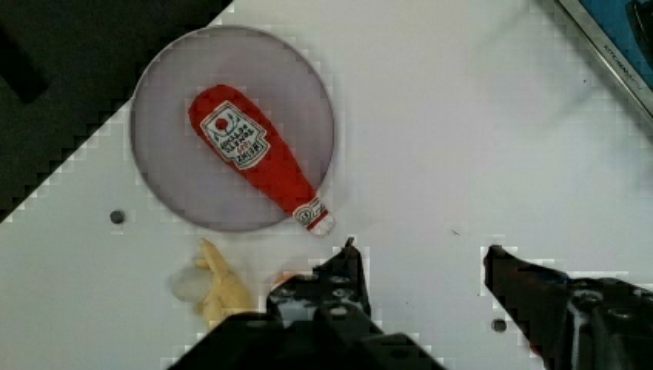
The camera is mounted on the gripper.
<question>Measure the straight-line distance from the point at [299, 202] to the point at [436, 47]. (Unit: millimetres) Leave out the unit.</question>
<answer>263</answer>
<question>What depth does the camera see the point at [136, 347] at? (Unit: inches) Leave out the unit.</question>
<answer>23</answer>
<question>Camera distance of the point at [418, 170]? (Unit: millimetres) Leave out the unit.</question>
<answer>603</answer>
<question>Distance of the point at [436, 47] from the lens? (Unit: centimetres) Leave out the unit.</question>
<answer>60</answer>
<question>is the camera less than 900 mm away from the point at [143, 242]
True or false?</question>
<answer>true</answer>
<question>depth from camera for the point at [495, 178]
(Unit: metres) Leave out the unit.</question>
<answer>0.61</answer>
